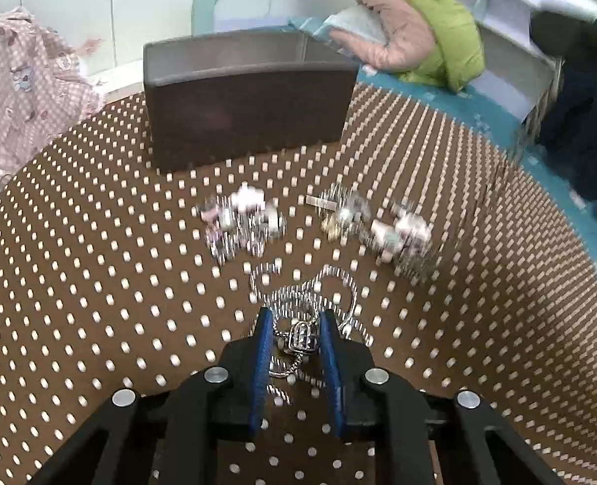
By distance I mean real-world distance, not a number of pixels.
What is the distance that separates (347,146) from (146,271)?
176 mm

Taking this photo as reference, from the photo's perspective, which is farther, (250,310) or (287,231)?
(287,231)

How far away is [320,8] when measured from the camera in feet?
4.49

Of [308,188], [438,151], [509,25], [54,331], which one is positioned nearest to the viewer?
[54,331]

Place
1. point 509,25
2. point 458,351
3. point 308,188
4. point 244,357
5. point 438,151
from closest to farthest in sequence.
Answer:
point 244,357
point 458,351
point 308,188
point 438,151
point 509,25

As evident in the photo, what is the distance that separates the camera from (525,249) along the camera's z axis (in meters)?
0.20

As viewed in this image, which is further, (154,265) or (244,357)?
(154,265)

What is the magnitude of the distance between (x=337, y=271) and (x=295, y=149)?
0.11m

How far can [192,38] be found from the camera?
0.20 m

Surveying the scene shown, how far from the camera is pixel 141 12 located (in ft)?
2.93

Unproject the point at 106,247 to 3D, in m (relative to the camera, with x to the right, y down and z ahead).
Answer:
(-0.109, 0.003, 0.148)

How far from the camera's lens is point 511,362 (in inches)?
5.42

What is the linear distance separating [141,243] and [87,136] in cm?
14.3

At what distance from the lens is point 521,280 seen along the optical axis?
177 millimetres

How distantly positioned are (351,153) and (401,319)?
0.454 ft

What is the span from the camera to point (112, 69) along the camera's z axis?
0.99 meters

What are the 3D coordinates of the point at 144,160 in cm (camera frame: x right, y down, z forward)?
(-11.3, -6.0, 19.6)

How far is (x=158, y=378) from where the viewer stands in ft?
0.38

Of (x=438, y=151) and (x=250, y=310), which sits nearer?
(x=250, y=310)

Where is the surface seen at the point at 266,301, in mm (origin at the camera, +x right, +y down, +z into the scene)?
(-16, 29, 145)

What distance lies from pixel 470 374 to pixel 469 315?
1.42 inches

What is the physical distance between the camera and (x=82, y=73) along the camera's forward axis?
2.504 ft
